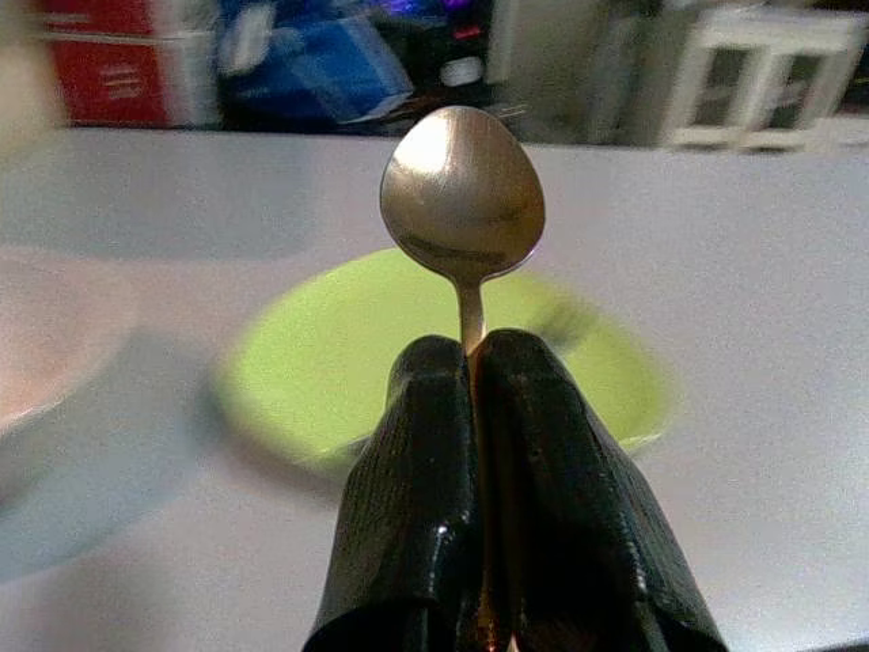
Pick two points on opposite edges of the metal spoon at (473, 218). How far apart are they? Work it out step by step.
Real span ≈ 3.5 cm
Opposite edges: (413, 257), (537, 179)
Apparent span = √((537 − 413)² + (257 − 179)²) = 146 px
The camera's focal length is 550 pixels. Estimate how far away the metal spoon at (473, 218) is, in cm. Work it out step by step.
Distance from the camera = focal length × real span / apparent span = 550 × 3.5 / 146 = 13.2 cm
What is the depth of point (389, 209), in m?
0.126
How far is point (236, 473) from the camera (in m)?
0.238
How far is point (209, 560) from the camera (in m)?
0.203
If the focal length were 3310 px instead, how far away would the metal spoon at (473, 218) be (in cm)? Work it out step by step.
Distance from the camera = focal length × real span / apparent span = 3310 × 3.5 / 146 = 79.3 cm
